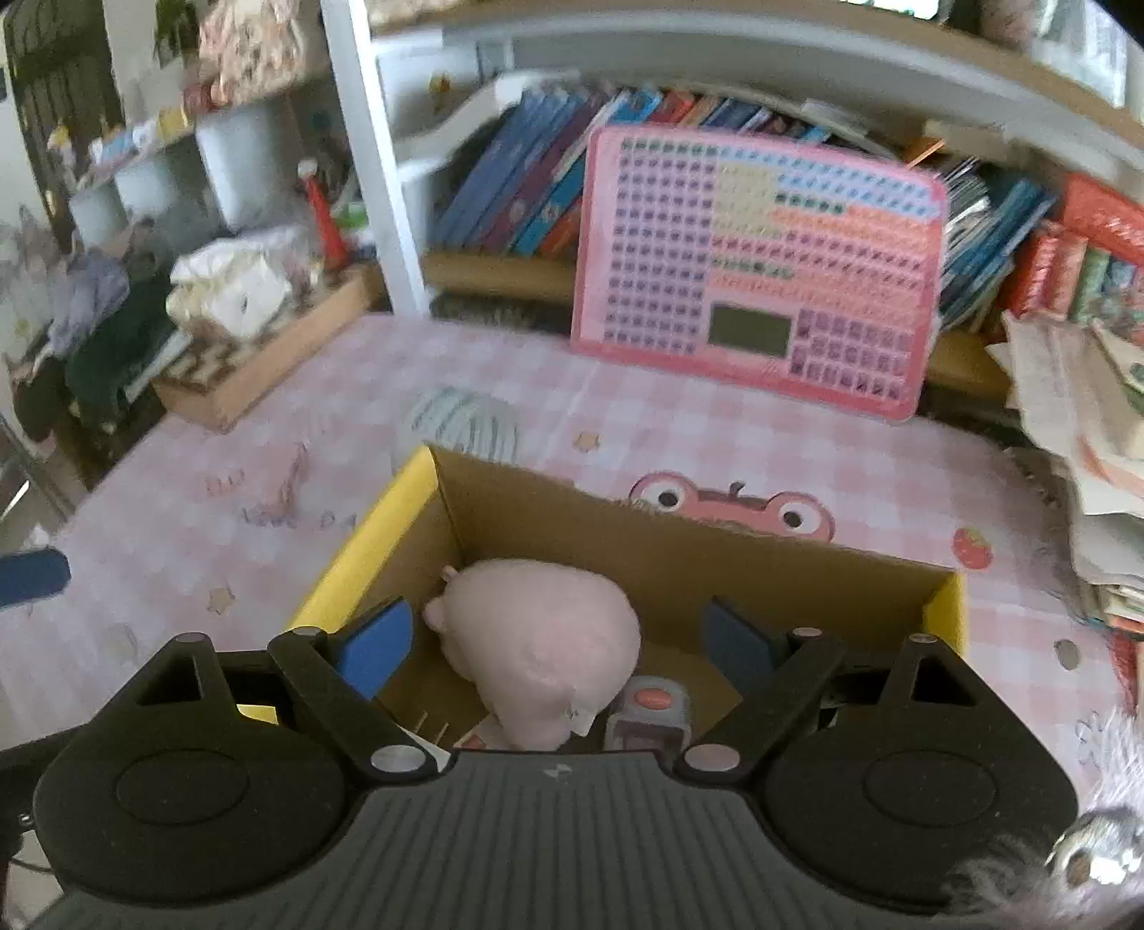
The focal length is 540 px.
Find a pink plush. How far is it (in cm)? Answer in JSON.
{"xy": [543, 636], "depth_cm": 20.8}
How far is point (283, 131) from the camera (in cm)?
70.6
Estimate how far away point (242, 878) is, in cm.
3.4
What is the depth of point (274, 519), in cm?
37.6
